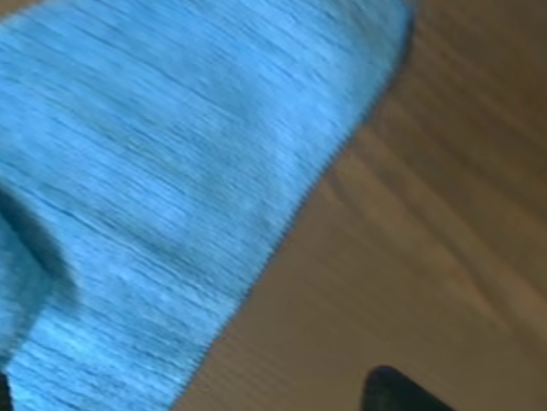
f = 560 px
Please report the distance between the lens and point (484, 303). (in mm) -> 293 millimeters
Is point (359, 233) out past 100 millimeters from the camera? True or false? -> True
Looking at this photo, what's the depth of point (489, 123)? (in mm) -> 281 millimeters
Please estimate how far point (389, 223) lies from point (489, 123). (in mm) -> 65 millimeters
Find the depth of point (154, 189). (in mm) -> 266 millimeters
Please report the distance between the lens and point (314, 56). (in mm) -> 259 millimeters
How far away does point (178, 44) sit from the point where this was shot? (in mm) -> 256 millimeters
